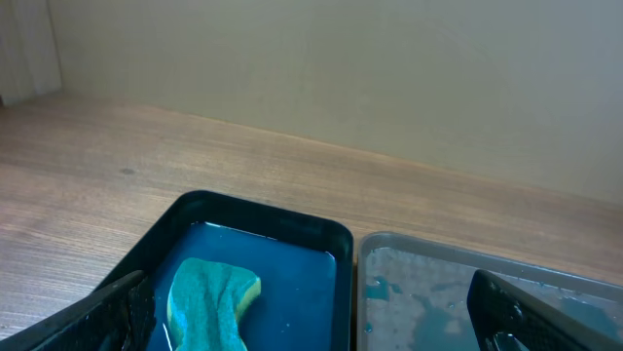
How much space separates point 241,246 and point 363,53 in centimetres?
38.1

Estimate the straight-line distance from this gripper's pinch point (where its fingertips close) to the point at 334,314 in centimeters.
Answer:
21.0

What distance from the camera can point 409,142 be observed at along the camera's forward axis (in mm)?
609

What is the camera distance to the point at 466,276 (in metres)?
0.362

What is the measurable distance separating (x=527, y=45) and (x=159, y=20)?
61.3 cm

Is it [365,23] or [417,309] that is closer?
[417,309]

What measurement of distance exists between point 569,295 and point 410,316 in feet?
0.717

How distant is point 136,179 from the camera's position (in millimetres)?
410

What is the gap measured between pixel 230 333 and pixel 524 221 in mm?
488

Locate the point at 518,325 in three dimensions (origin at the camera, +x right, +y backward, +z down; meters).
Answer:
(0.048, -0.073, 0.035)

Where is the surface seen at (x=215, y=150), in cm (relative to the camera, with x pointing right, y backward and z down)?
(-15.7, -51.4, -4.2)

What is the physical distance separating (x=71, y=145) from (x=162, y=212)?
21.0 centimetres

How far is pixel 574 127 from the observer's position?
567mm

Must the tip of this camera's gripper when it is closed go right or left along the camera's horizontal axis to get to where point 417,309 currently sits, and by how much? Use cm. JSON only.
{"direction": "right", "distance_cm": 10.4}

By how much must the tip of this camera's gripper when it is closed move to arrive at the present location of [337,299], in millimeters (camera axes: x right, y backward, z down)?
(25, -199, 81)

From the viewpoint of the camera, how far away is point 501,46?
511mm

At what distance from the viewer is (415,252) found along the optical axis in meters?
0.379

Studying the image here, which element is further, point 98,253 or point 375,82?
point 375,82

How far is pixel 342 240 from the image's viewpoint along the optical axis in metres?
0.336

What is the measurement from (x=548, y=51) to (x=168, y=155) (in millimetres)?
627

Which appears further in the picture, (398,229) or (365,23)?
(365,23)

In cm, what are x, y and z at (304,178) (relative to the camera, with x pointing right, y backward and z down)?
(-1.2, -48.9, 0.4)

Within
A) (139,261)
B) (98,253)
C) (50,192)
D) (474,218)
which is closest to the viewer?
(139,261)

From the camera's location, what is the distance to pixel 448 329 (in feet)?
0.966

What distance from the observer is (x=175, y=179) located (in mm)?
426

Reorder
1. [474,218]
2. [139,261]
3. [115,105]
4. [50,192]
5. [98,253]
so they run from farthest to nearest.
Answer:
[115,105]
[474,218]
[50,192]
[98,253]
[139,261]

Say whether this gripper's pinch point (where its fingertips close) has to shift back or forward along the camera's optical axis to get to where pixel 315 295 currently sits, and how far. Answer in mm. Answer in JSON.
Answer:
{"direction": "forward", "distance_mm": 205}
